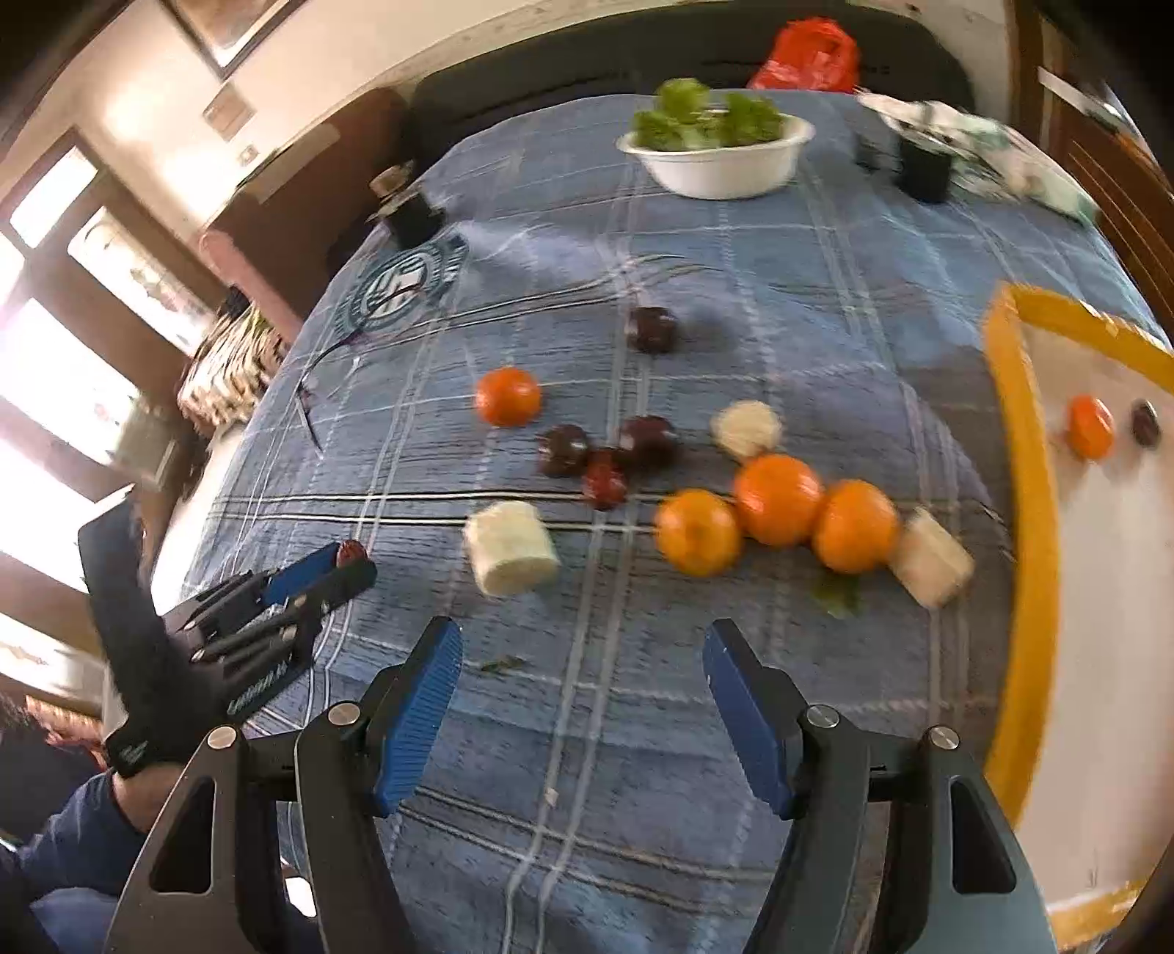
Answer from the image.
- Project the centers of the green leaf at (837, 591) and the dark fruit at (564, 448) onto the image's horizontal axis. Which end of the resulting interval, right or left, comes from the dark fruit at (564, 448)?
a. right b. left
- b
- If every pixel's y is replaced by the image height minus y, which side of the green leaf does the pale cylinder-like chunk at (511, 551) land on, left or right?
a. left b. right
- a
